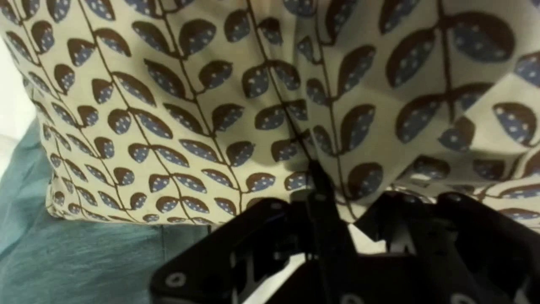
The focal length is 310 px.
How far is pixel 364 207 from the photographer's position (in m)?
0.126

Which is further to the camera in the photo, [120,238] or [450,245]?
[120,238]

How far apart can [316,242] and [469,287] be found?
0.039m

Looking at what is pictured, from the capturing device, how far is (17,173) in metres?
0.350

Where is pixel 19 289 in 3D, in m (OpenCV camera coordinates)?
(-0.217, 0.116, 0.265)

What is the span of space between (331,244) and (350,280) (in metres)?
0.017

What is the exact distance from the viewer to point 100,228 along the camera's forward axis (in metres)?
0.288

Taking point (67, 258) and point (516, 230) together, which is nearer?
point (516, 230)

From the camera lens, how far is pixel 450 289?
0.236ft

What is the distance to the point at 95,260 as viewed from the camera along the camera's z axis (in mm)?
273

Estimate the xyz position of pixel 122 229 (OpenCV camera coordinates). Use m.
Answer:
(-0.140, 0.071, 0.290)

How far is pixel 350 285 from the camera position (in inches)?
2.87

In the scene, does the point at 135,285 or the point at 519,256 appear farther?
the point at 135,285

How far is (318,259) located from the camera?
0.282 ft

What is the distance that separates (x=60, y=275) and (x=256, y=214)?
0.247m

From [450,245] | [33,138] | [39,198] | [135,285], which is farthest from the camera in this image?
[33,138]

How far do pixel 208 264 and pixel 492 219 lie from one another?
0.099 meters

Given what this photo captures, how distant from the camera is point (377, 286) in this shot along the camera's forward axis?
82 mm

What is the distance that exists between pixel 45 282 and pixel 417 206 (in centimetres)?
30.2

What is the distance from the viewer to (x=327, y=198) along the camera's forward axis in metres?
0.125

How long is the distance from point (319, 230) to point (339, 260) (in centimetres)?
1.6

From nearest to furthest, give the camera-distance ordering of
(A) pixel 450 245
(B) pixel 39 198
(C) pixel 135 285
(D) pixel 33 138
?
(A) pixel 450 245
(C) pixel 135 285
(B) pixel 39 198
(D) pixel 33 138

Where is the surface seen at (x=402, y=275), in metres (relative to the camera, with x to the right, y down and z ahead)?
(0.036, 0.034, 0.086)
